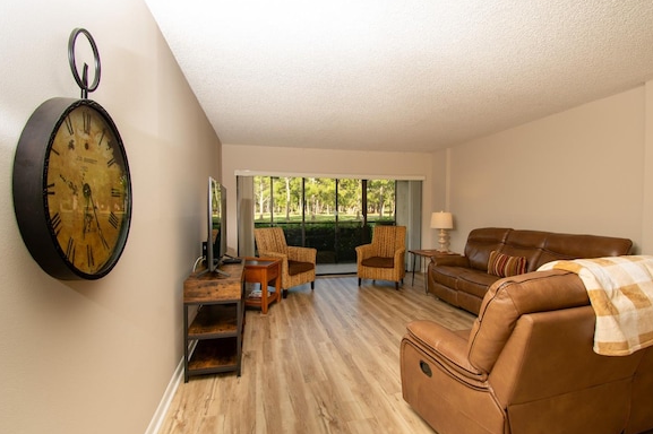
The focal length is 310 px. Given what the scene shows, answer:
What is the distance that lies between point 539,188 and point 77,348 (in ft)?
15.6

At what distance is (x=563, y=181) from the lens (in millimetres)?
3665

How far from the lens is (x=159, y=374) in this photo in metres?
1.89

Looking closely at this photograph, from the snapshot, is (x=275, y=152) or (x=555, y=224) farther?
(x=275, y=152)

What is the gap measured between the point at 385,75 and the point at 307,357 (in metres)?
2.56

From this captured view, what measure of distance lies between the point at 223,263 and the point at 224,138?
8.76 feet

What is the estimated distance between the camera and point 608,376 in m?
1.39

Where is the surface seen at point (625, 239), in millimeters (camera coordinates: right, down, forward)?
(2948, 221, 2954)

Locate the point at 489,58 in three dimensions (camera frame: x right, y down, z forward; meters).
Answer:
(1.24, -1.21, 2.35)

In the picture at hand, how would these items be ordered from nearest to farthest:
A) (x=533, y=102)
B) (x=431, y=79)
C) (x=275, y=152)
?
(x=431, y=79) → (x=533, y=102) → (x=275, y=152)

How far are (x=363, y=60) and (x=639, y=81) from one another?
8.61ft

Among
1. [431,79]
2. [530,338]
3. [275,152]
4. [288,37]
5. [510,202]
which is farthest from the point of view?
[275,152]

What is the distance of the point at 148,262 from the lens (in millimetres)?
1741

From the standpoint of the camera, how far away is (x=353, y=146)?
5.63m

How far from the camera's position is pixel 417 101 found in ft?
10.8

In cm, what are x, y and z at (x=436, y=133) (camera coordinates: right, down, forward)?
(170, -128, 473)

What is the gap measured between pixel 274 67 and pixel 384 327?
2.82 m

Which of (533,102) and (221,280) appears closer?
(221,280)

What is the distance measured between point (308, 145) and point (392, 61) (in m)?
3.25

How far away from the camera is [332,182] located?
625cm

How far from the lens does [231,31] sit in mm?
2019

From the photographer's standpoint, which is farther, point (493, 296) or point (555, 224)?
point (555, 224)

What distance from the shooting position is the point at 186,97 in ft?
8.89
